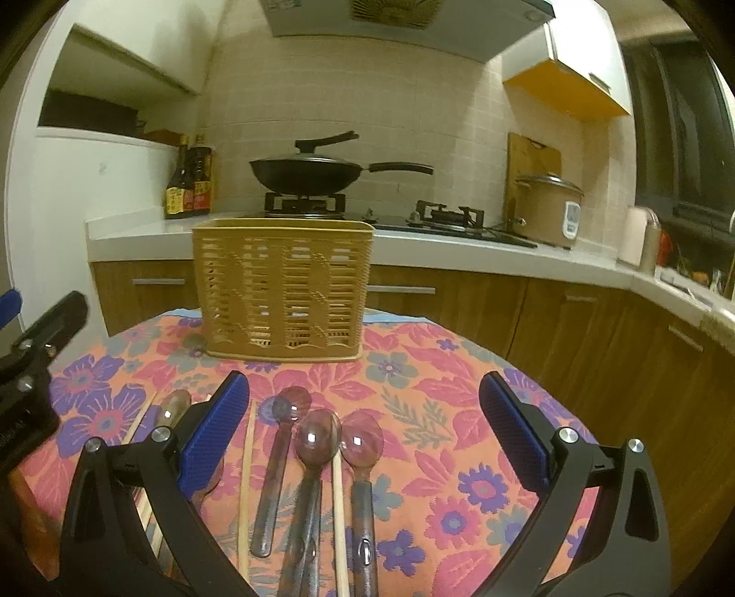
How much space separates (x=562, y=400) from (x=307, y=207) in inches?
38.85

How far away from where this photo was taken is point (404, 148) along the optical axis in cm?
95.1

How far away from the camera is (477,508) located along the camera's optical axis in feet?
0.480

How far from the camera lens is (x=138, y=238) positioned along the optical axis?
410 mm

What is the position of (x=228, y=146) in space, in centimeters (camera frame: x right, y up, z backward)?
(-52.2, 57.9, -86.8)

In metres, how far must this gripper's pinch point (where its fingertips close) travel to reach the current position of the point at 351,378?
0.161

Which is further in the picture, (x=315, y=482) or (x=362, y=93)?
(x=362, y=93)

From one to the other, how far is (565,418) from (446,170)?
99.8 centimetres

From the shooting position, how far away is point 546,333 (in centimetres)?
60.9

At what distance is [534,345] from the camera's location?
617 millimetres

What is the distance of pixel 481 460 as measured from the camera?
187 mm

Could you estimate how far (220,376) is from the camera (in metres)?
0.254

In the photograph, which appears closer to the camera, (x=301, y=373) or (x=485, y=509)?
(x=485, y=509)

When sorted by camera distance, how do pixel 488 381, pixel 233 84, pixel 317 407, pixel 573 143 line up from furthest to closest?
pixel 573 143 → pixel 233 84 → pixel 317 407 → pixel 488 381

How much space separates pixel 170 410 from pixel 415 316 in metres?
0.448

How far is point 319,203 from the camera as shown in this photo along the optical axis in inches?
28.48

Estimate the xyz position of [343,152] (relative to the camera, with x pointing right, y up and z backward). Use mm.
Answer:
(-82, 536, -937)

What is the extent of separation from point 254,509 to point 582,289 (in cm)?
77.9

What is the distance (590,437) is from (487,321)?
15.21 inches

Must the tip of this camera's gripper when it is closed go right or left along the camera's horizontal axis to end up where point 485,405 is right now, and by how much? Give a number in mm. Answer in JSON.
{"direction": "right", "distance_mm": 46}

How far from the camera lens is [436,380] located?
0.950 feet

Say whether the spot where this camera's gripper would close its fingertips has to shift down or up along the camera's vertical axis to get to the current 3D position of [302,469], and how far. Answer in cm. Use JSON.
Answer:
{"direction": "down", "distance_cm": 8.7}

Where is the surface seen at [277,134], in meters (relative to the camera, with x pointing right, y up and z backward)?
(-0.329, 0.608, -0.881)

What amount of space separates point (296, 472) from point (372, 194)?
98.3cm

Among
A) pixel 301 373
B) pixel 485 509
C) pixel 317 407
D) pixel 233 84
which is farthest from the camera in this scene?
pixel 233 84

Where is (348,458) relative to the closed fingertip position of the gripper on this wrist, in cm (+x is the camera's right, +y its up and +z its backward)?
(-1.4, -8.2, -5.6)
